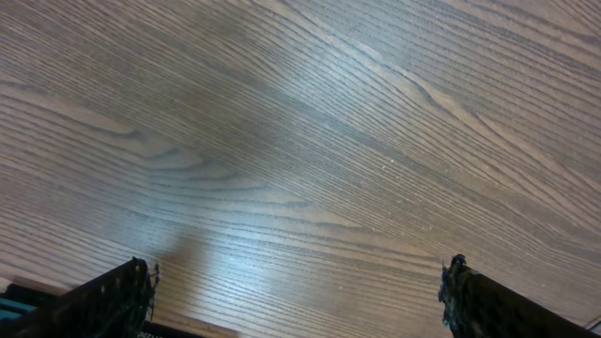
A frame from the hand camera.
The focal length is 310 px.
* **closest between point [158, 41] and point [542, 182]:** Point [158, 41]
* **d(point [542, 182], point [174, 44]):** 17 inches
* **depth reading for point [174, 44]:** 10 inches
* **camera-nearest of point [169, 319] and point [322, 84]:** Point [322, 84]
